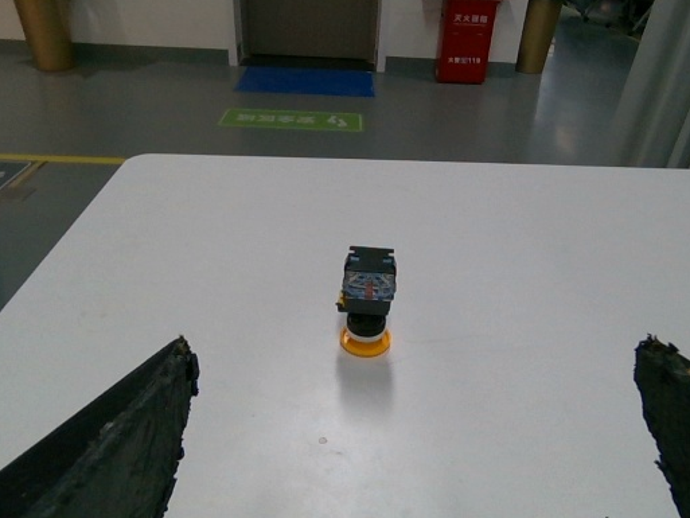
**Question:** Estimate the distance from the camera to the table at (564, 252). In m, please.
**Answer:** Approximately 0.535 metres.

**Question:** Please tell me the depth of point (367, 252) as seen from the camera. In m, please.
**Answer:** I'd estimate 0.373 metres.

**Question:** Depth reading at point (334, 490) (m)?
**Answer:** Looks like 0.300 metres.

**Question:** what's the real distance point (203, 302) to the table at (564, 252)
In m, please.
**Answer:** Estimated: 0.352 metres.

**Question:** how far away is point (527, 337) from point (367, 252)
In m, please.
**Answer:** approx 0.151 metres

